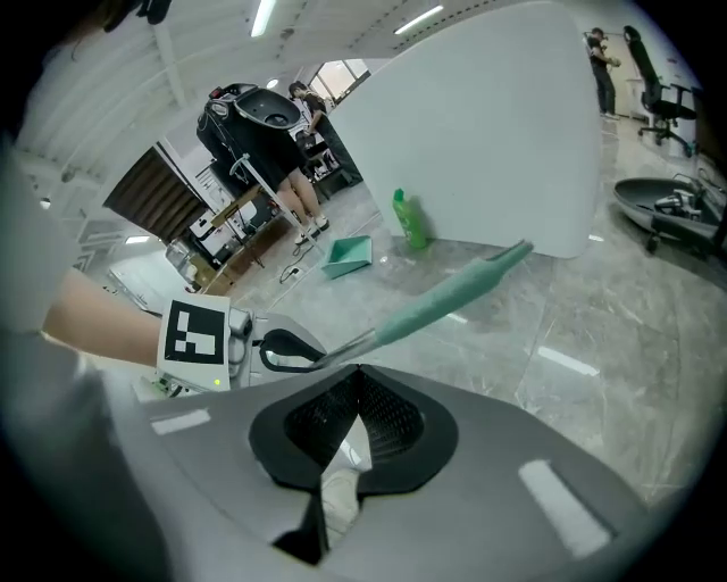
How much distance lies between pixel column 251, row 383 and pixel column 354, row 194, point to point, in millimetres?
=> Approximately 2070mm.
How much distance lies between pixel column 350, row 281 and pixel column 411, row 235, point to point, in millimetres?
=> Approximately 301mm.
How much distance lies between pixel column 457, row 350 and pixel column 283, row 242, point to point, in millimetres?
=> Approximately 2289mm.
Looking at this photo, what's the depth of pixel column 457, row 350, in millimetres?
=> The depth is 334mm.
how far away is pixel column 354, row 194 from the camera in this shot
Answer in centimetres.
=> That's 185.0cm.
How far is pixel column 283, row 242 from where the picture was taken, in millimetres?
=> Roughly 2091mm from the viewpoint.
